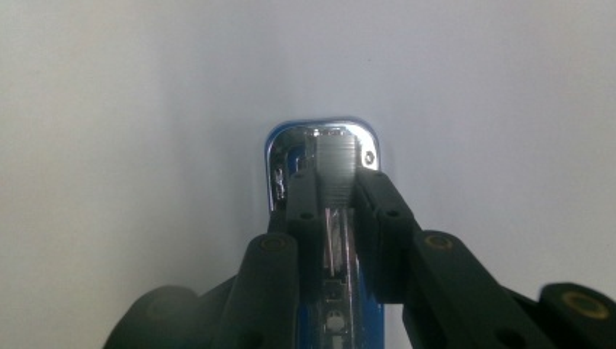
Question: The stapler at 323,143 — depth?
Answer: 103 mm

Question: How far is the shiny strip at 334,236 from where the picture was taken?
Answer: 108 mm

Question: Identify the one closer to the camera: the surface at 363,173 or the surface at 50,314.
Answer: the surface at 363,173

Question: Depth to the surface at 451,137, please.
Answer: 164 mm

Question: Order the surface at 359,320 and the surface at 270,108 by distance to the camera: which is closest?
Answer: the surface at 359,320

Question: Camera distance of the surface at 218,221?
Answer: 168 mm

